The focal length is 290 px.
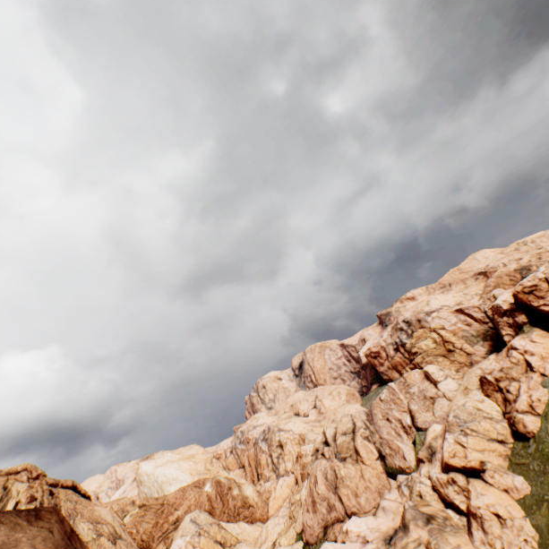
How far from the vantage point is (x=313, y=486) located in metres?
33.7

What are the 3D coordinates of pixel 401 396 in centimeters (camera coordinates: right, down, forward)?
(1493, 1434, 3351)

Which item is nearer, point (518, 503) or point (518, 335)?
point (518, 503)

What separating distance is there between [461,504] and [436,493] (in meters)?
2.36

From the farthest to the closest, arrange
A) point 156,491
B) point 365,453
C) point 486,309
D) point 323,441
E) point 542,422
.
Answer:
point 156,491 → point 323,441 → point 486,309 → point 365,453 → point 542,422

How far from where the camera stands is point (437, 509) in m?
23.8

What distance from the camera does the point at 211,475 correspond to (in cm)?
6067

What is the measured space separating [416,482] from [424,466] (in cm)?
224

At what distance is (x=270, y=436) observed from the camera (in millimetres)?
78136

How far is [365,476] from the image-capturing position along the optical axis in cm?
3050

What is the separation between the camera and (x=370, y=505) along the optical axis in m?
28.9

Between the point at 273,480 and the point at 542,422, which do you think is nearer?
the point at 542,422

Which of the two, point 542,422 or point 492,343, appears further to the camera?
point 492,343

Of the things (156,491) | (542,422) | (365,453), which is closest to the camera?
(542,422)

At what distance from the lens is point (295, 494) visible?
38.8 metres

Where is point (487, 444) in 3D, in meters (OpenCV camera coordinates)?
(17.85, 14.29, 23.88)

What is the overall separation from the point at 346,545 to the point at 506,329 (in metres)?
26.1

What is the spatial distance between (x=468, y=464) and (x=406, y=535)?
24.6ft

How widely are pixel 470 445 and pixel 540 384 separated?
25.7ft

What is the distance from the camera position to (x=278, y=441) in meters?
75.4

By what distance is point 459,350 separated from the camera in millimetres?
35678

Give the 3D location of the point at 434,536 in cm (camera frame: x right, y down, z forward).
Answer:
(1164, 1902, 2075)

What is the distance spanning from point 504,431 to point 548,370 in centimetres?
636
